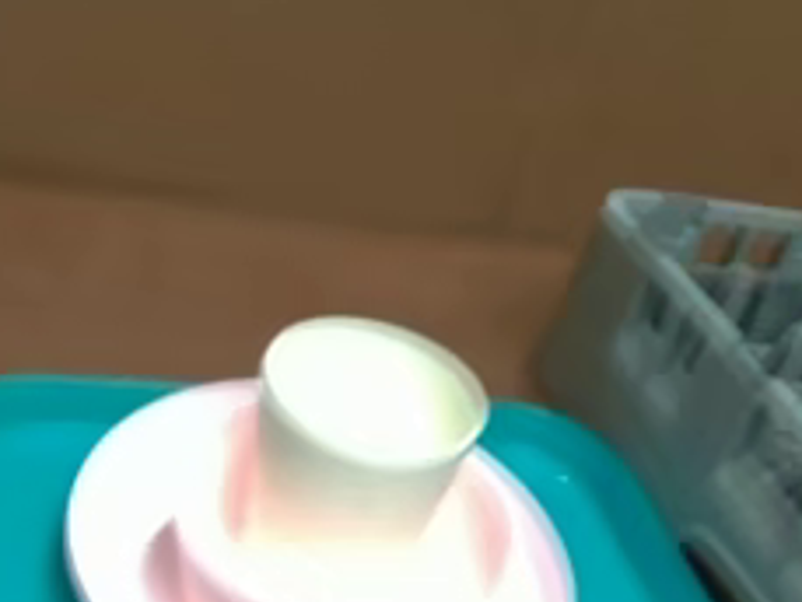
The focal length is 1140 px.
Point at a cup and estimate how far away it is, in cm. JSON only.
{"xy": [372, 400], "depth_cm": 38.1}
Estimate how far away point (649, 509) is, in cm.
50.8
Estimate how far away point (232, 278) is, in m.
0.61
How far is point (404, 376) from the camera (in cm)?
39.6
